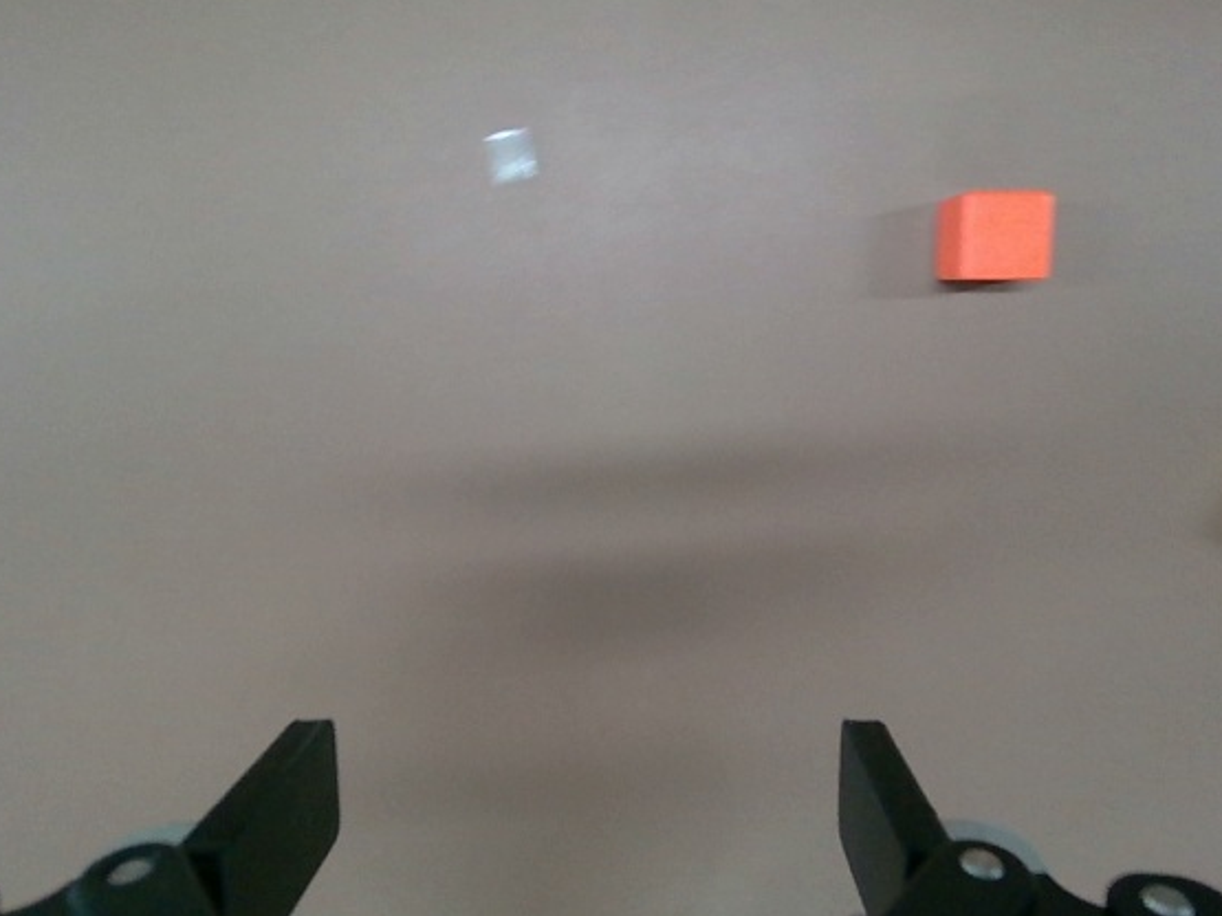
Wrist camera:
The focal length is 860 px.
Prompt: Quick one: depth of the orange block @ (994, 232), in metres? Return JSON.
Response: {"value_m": 0.484}

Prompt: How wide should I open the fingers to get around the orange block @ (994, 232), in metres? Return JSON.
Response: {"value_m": 0.063}

